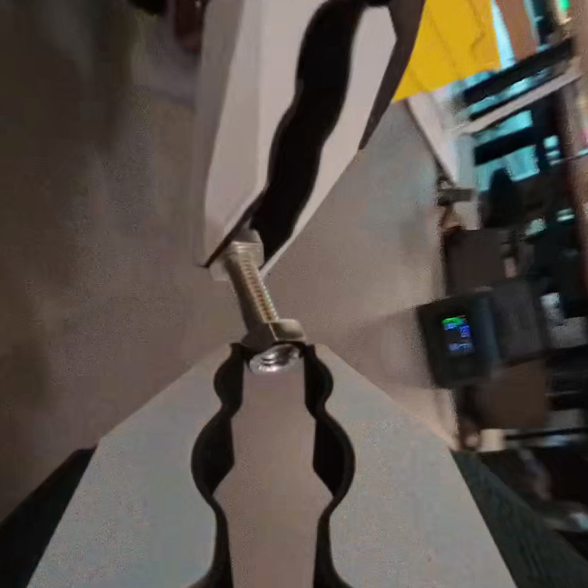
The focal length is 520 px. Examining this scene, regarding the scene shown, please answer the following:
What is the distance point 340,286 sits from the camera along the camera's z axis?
34.4 centimetres

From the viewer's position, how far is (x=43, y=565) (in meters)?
0.07

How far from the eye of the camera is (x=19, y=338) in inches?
5.94

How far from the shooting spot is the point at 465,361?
0.44 m

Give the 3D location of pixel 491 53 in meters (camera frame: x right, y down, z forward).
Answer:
(0.134, -0.156, 0.404)

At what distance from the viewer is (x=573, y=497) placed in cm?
156.3

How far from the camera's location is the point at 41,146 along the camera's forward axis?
18.1 cm

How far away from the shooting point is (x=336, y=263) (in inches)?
13.69

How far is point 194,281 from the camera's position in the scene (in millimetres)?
226

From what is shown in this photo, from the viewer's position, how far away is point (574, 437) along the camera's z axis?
174.4 cm
